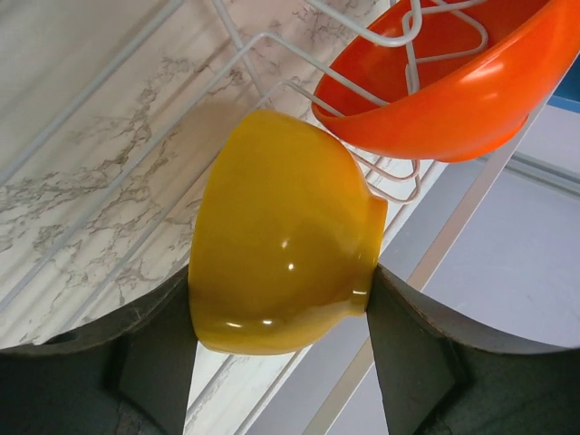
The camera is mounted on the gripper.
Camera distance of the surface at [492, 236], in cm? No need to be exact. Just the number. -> 59
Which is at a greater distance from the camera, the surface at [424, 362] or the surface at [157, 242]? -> surface at [157, 242]
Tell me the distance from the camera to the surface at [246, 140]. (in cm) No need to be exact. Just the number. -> 12
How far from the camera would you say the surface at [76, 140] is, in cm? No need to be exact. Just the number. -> 13
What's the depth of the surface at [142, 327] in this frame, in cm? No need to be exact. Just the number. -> 8
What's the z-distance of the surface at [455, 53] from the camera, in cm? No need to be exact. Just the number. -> 17
